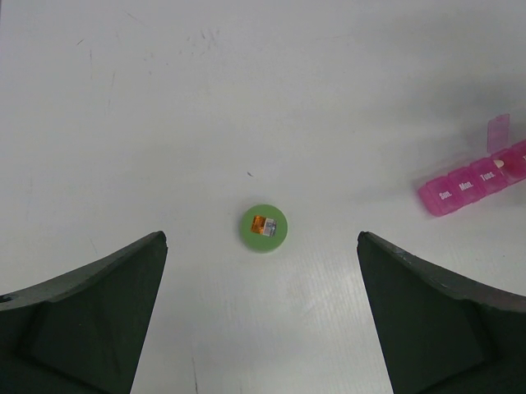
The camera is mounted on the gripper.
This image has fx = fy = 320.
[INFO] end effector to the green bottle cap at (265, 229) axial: 104 millimetres
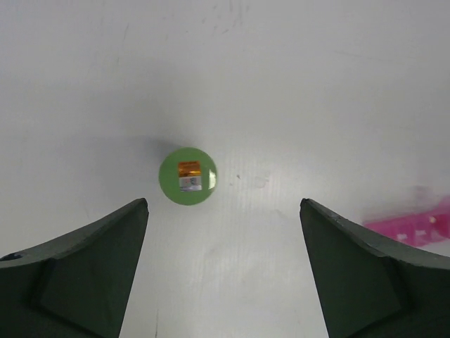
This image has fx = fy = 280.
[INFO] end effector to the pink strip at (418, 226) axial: 96 millimetres
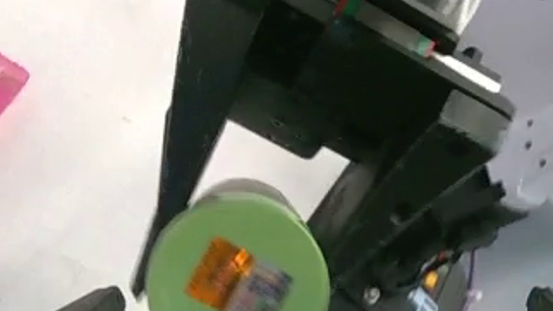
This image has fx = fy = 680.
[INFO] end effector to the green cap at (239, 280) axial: 22 millimetres
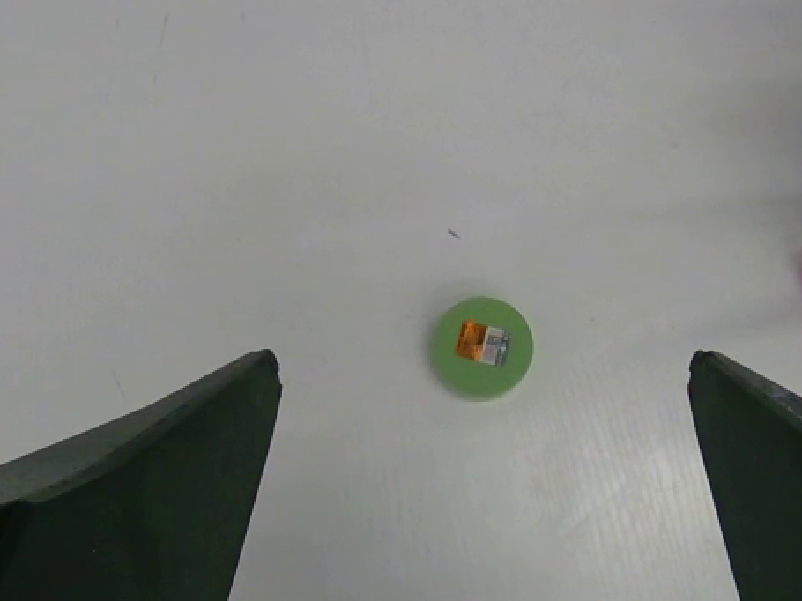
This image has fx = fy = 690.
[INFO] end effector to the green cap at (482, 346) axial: 107 millimetres
